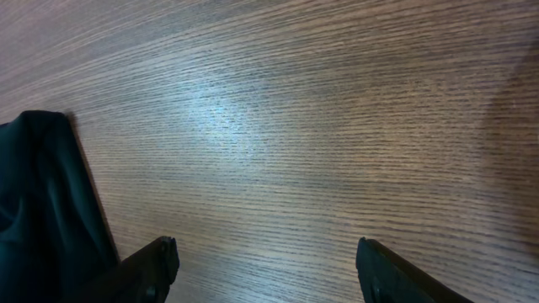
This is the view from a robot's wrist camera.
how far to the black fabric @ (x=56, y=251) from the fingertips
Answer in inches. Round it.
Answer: 11 in
